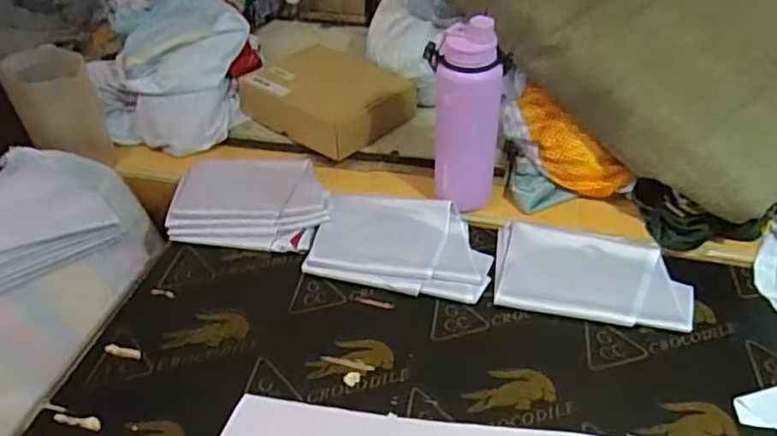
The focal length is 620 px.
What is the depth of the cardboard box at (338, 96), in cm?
114.7
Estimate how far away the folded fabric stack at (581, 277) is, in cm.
85.9
